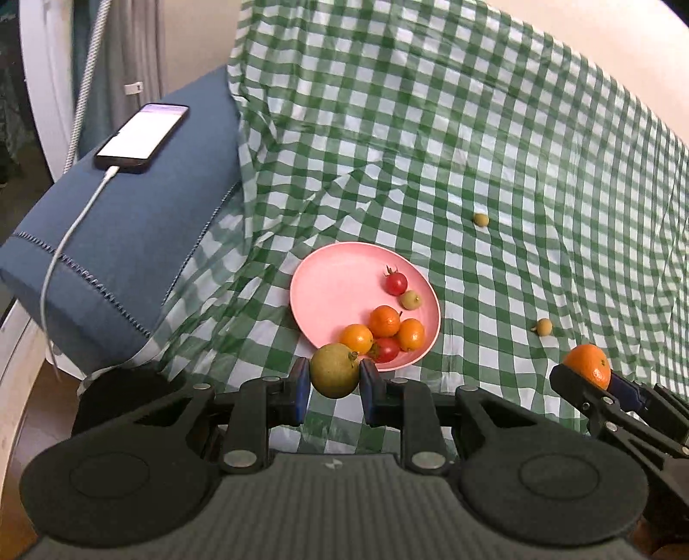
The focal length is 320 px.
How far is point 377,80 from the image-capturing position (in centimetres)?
57.0

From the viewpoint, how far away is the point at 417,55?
534mm

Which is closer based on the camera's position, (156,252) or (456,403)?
(456,403)

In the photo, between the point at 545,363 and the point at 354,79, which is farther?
the point at 354,79

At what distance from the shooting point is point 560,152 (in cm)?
58.8

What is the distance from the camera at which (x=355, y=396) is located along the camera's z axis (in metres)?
0.35

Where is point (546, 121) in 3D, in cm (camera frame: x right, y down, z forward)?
(50.6, -39.9, 57.0)

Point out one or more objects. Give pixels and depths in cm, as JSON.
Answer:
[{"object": "checked cloth", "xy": [474, 129], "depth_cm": 60.4}, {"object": "round green-brown fruit", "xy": [334, 376], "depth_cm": 12.8}, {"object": "blue cushion", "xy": [129, 241], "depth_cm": 25.9}, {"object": "lit phone", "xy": [142, 136], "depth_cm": 30.3}, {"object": "pink plate", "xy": [340, 280], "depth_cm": 43.7}]

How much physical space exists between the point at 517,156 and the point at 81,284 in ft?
2.67

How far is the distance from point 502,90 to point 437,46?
0.18 metres

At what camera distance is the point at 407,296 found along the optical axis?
16.69 inches

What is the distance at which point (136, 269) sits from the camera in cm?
26.6

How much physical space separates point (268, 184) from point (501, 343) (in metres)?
0.46

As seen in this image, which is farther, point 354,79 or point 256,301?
point 354,79

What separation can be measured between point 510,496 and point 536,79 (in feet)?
2.74

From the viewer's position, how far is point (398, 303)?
43.4 cm

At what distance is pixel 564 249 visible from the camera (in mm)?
571

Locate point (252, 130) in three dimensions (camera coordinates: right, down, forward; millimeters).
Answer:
(-140, -263, 479)
